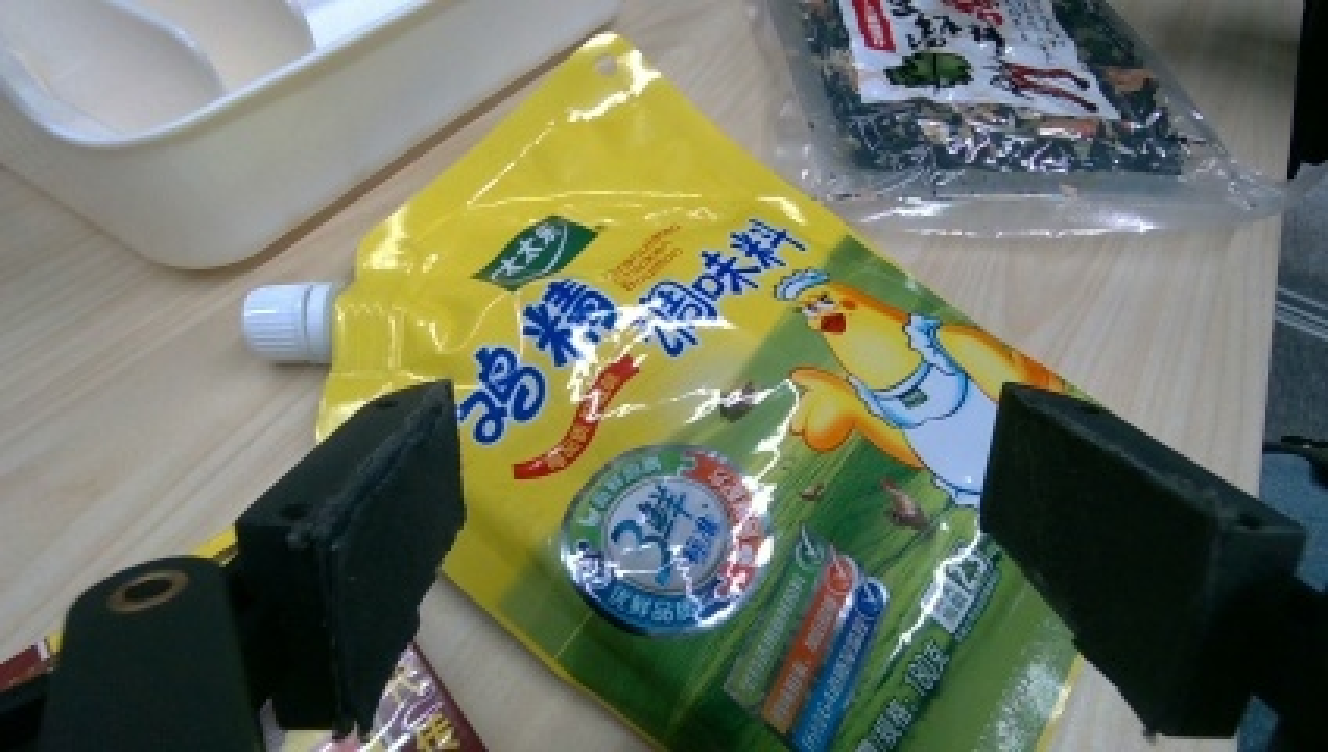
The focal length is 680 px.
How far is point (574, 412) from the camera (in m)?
0.159
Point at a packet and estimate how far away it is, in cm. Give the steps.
Pixel: (725, 386)
Edge pixels: (401, 208), (1053, 716)
Apparent size = √((1053 - 401)² + (716 - 208)²) = 827 px
Real size ≈ 20.4 cm
Distance = focal length · real size / apparent size = 680 · 20.4 / 827 = 16.8 cm
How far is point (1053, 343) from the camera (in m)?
0.204
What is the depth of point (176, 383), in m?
0.175
